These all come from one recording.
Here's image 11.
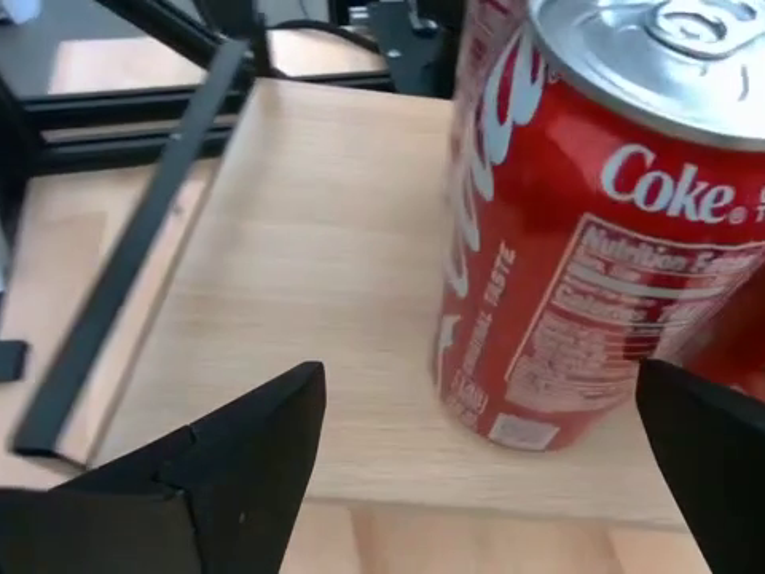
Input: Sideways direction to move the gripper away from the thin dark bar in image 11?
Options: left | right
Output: right
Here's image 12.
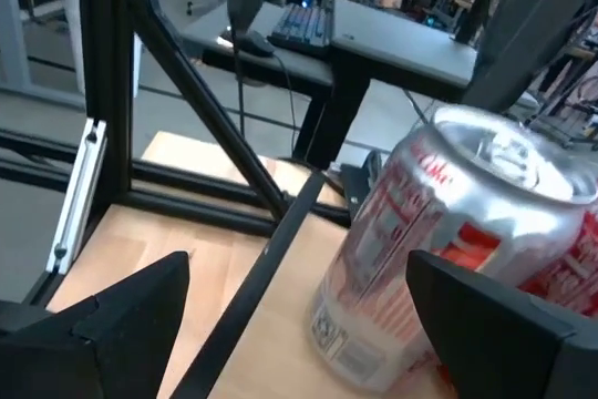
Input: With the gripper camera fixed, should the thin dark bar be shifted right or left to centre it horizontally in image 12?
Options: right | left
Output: right
